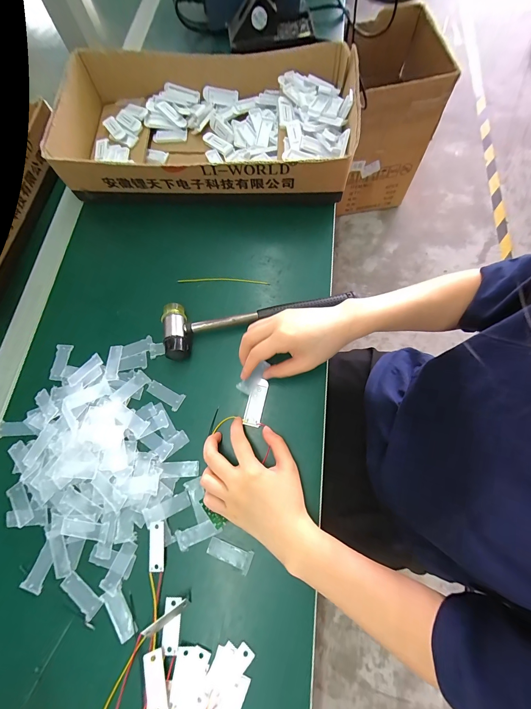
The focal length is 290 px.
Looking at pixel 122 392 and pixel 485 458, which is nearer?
pixel 485 458

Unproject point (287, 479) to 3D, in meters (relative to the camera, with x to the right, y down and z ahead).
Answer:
(0.023, 0.130, 0.298)

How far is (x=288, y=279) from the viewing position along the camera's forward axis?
0.40m

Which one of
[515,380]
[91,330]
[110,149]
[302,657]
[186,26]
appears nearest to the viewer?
[515,380]

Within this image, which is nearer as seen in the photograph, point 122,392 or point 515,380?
point 515,380

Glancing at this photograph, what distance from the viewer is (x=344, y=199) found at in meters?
1.26

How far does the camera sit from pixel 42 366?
0.38 metres

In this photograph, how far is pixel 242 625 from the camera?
28.7 centimetres

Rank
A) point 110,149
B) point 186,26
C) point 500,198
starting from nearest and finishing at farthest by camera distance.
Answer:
point 110,149
point 186,26
point 500,198

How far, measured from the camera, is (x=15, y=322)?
1.331 ft

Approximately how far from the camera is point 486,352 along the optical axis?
0.27 metres

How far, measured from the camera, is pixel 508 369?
0.825ft

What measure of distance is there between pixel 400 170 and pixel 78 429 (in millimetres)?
1427

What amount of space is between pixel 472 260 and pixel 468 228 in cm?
19.2

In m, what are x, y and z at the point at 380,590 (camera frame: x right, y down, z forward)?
(0.108, 0.221, 0.268)

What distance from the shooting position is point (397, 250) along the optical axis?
4.198ft

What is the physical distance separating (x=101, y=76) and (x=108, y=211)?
0.762 feet

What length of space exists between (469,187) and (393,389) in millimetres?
1503

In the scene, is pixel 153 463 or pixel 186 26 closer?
pixel 153 463

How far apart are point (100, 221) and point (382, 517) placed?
621mm

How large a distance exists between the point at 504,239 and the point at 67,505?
68.74 inches

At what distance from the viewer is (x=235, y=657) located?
27.6 cm

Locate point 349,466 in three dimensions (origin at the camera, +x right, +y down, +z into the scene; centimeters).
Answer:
(13.8, 18.3, 46.8)
